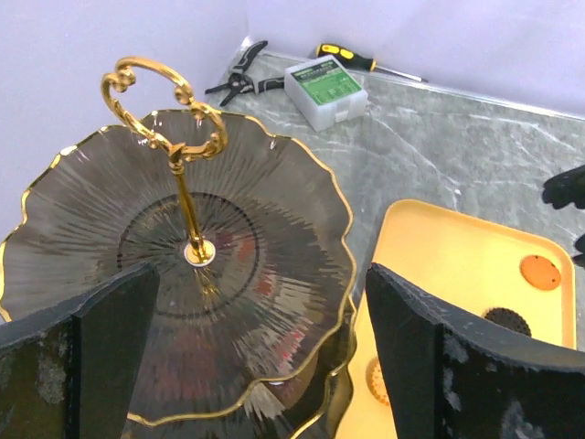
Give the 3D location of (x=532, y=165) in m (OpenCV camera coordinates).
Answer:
(0.337, -0.075, 0.568)

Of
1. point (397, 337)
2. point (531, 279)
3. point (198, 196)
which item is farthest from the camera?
point (531, 279)

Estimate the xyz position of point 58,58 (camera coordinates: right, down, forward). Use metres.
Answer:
(-0.202, -0.139, 0.329)

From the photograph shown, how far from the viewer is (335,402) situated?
36.8cm

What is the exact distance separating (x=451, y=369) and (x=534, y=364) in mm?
24

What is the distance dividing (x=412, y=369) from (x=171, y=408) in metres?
0.106

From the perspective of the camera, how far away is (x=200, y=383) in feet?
0.555

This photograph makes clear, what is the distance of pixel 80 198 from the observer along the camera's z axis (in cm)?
20.4

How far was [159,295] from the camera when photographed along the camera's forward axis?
197 millimetres

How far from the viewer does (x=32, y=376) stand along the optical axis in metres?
0.071

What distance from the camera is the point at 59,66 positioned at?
0.334 metres

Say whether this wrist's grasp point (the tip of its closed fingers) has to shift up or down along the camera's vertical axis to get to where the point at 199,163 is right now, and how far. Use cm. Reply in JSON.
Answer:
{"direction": "up", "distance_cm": 5.2}

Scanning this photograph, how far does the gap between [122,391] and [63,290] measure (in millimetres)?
89

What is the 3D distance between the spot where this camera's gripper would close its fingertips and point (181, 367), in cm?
6.6

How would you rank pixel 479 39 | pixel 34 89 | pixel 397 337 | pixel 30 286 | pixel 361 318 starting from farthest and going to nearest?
1. pixel 479 39
2. pixel 361 318
3. pixel 34 89
4. pixel 30 286
5. pixel 397 337

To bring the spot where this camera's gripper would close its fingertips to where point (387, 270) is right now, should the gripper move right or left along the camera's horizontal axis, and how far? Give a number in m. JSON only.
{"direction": "right", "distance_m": 0.044}

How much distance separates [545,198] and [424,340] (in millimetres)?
211

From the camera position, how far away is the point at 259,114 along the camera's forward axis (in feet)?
1.979

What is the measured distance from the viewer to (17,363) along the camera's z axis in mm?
67

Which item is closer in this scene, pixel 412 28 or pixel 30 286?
pixel 30 286

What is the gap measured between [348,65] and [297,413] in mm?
590

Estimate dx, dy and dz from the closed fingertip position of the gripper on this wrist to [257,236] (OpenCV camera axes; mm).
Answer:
(-7, -9, 71)

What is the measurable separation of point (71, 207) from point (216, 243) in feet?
0.254

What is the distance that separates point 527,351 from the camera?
6.9 cm

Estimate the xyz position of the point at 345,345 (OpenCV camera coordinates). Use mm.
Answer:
(37, 89, 280)

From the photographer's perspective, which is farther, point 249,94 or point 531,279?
point 249,94
